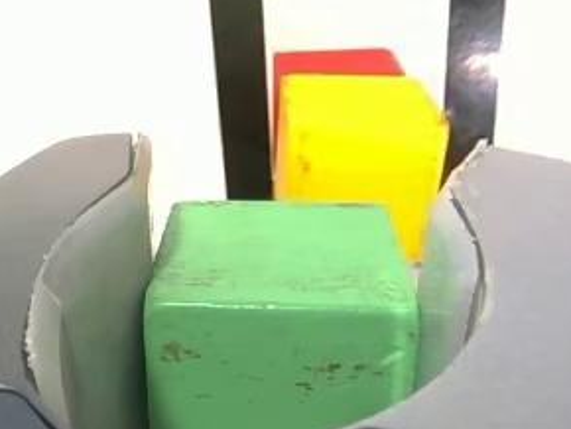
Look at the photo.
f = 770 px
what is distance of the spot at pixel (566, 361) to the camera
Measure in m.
Around 0.072 metres
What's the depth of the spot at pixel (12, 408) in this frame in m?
Around 0.069 metres
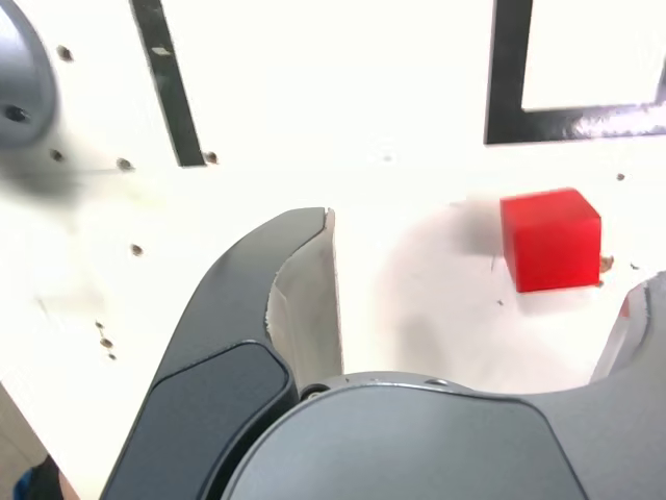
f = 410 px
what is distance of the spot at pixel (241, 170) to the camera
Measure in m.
Around 0.257 metres
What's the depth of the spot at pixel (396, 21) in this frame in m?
Around 0.202 metres
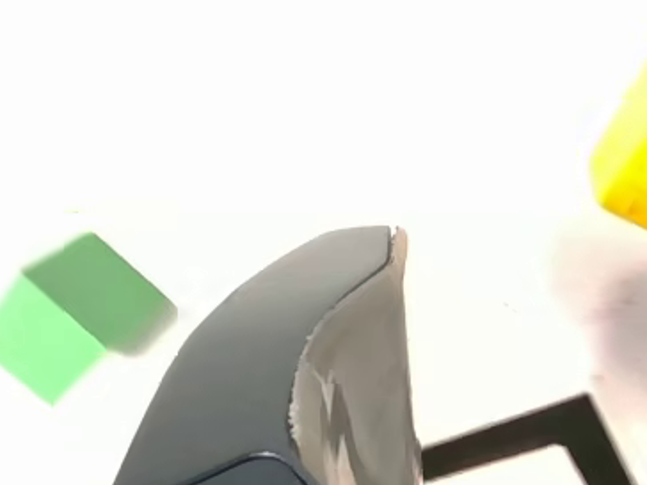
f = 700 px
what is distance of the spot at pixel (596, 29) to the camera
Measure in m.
Around 0.189 metres
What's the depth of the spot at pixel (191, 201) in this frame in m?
Around 0.249 metres
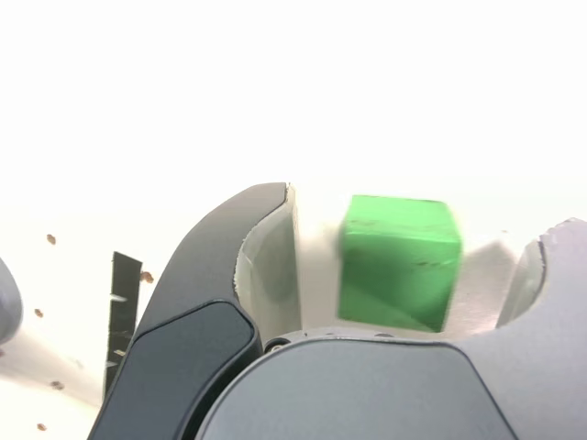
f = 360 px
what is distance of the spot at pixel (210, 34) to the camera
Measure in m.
Around 0.150 metres
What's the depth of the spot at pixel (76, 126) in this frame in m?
Around 0.181 metres
